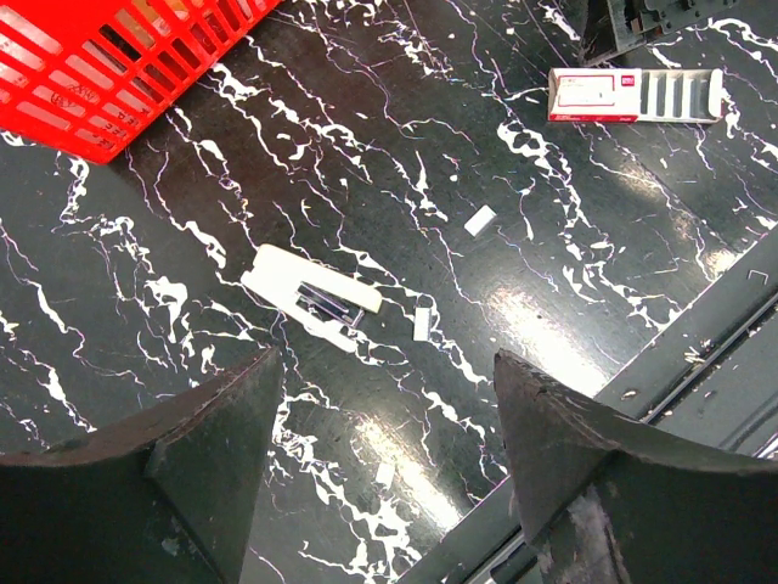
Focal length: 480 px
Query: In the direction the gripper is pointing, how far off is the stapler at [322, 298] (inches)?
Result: 6.1 in
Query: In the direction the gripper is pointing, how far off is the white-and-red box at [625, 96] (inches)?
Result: 10.8 in
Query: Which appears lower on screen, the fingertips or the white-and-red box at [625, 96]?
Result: the fingertips
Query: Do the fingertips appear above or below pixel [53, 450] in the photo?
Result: above
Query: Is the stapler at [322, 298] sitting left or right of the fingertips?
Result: left
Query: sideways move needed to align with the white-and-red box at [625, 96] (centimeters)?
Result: 18.3 cm right
